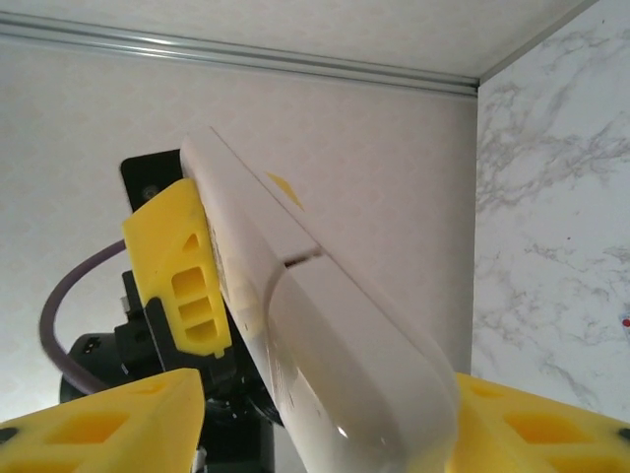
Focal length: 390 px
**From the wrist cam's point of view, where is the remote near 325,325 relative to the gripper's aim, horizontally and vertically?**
Right by 0.1 centimetres / up by 3.3 centimetres.

